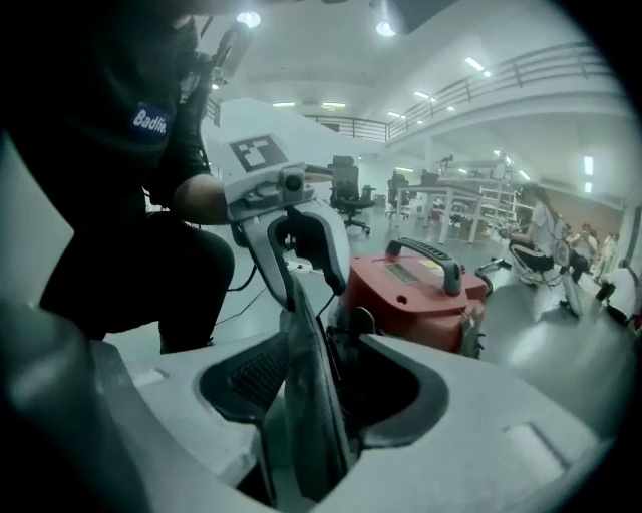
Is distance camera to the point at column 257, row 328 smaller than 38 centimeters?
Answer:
no
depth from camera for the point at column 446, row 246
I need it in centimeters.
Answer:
147.7 centimeters
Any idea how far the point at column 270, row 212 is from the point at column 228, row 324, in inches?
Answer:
26.6 inches
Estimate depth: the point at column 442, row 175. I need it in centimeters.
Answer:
289.3 centimeters
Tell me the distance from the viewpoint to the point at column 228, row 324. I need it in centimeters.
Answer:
58.8 centimeters
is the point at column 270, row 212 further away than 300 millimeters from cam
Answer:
no
